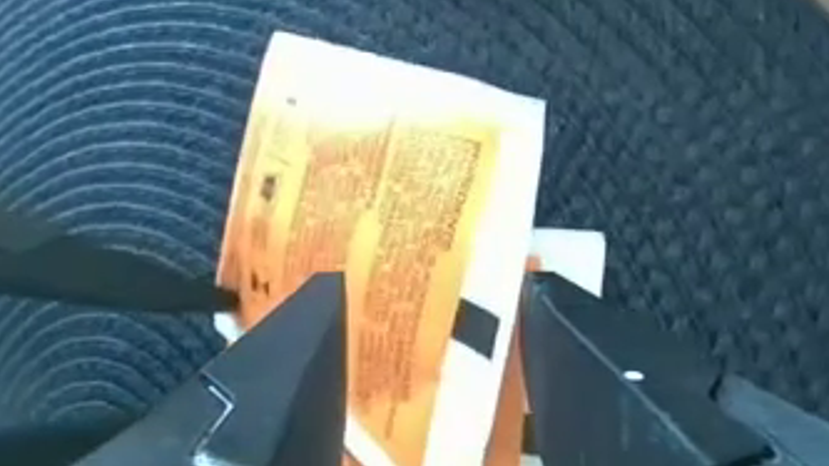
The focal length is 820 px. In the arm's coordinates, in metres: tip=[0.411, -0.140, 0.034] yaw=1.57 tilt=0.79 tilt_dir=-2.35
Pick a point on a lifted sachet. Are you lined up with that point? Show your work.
Lifted sachet: pixel (389, 242)
Going straight down, the gripper lands at: (555, 317)
Error right in the picture ≈ -0.023 m
Error up in the picture ≈ 0.013 m
Picture right, in the arm's axes = (cos(yaw), sin(yaw)) = (cos(1.57), sin(1.57)) = (0.001, 1.000)
Picture up, in the arm's axes = (-sin(yaw), cos(yaw)) = (-1.000, 0.001)
Move = error right × picture right + error up × picture up = -0.023 × (0.001, 1.000) + 0.013 × (-1.000, 0.001) = (-0.013, -0.023) m
New position = tip + move = (0.411, -0.140) + (-0.013, -0.023) = (0.398, -0.163) m
Length of the move = √((-0.013)² + (-0.023)²) = 0.026 m
Lined up (within 0.02 m)? 0.026 ≥ 0.02, so no
